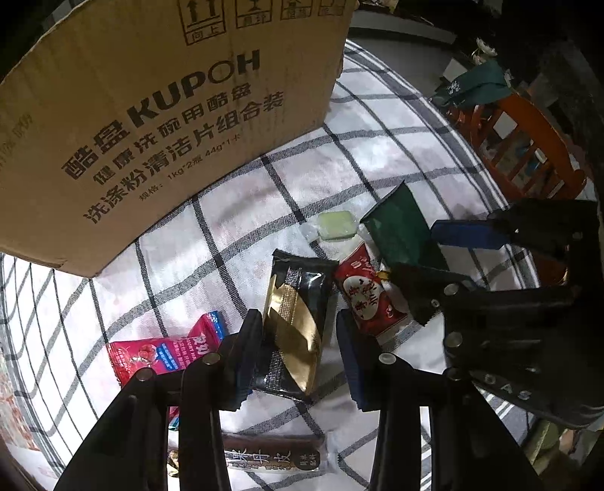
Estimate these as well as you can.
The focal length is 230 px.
The extra depth of the spot at (187, 328) over the spot at (417, 379) is 67mm.
The picture puts the spot at (334, 159) at a depth of 169mm.
The actual distance between the spot at (334, 159) and the spot at (151, 118) is close to 134mm.
From the viewpoint of this photo, the spot at (151, 118) is 73mm away.
distance from the spot at (261, 249) to the spot at (187, 328) is roughly 72mm
